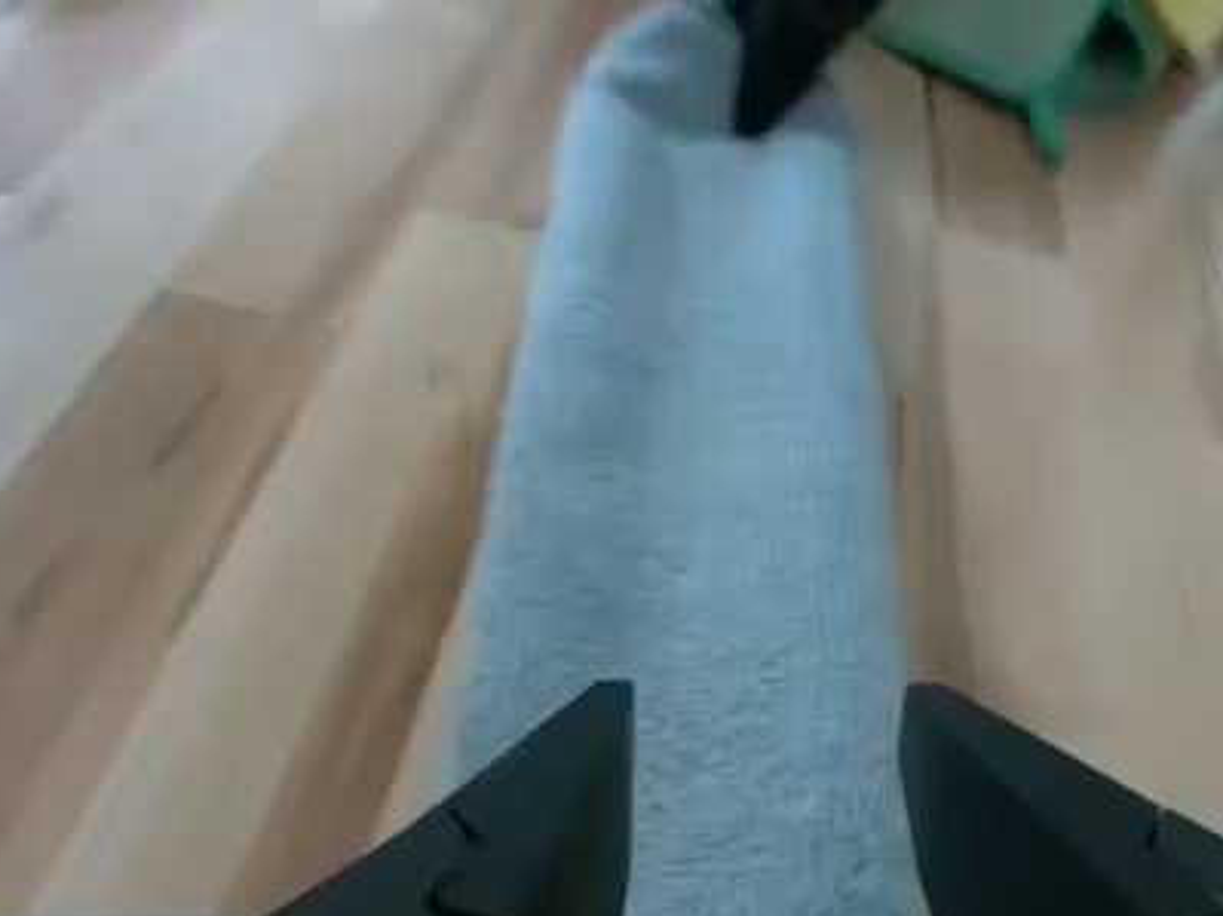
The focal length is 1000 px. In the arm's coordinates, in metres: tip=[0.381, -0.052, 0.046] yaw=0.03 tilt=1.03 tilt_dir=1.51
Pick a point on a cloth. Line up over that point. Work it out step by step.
Cloth: at (703, 706)
Going straight down, the gripper lands at: (706, 908)
Offset right in the image ≈ 0.000 m
Offset up in the image ≈ 0.035 m
Image right, in the arm's axes = (cos(yaw), sin(yaw)) = (cos(0.03), sin(0.03)) = (1.000, 0.030)
Image up, in the arm's axes = (-sin(yaw), cos(yaw)) = (-0.030, 1.000)
Move = offset right × image right + offset up × image up = 0.000 × (1.000, 0.030) + 0.035 × (-0.030, 1.000) = (-0.001, 0.035) m
New position = tip + move = (0.381, -0.052) + (-0.001, 0.035) = (0.380, -0.017) m
Length of the move = √((-0.001)² + 0.035²) = 0.035 m
Lined up before the move (within 0.02 m)? 0.035 ≥ 0.02, so no
